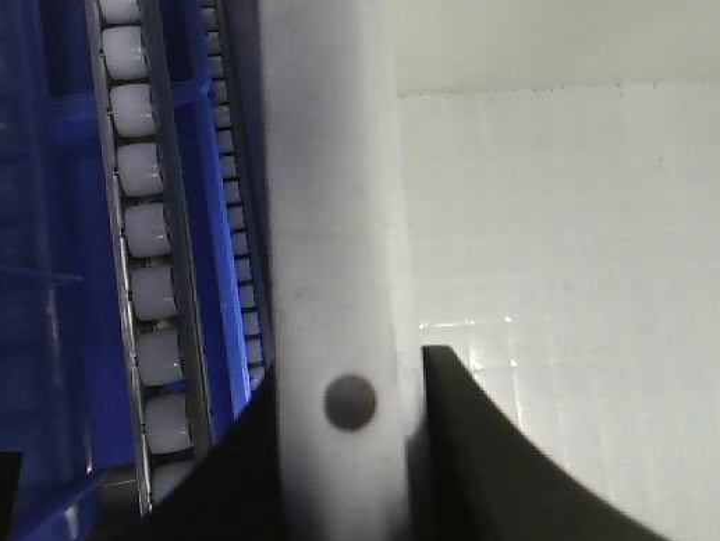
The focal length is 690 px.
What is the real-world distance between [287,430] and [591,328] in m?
0.236

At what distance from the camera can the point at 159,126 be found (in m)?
0.409

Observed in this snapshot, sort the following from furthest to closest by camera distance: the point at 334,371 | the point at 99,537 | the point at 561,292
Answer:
the point at 99,537 → the point at 561,292 → the point at 334,371

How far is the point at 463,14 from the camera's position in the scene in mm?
245

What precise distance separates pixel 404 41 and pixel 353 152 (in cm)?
19.3

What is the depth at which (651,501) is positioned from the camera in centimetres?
30.9

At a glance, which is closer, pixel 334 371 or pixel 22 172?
pixel 334 371

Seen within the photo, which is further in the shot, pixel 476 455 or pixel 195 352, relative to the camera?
pixel 195 352

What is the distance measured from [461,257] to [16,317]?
0.201 m

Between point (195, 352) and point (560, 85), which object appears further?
point (195, 352)

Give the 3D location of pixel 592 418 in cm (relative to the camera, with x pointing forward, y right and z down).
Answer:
(29.9, 9.8, 6.3)

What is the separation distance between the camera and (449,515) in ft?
0.285

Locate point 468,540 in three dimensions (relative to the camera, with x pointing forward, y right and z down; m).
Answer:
(0.076, 0.012, 0.029)

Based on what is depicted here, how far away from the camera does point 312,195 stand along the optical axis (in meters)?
0.086

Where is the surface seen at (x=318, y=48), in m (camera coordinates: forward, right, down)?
(0.087, -0.005, -0.029)

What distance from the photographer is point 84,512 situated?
337 millimetres

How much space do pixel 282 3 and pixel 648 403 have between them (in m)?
0.260

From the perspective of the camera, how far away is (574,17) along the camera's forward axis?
0.843ft

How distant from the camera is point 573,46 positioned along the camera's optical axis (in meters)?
0.280

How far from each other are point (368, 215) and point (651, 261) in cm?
25.1

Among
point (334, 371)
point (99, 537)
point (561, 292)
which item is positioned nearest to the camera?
point (334, 371)

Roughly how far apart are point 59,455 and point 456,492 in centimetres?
29.8

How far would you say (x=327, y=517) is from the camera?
8.4cm
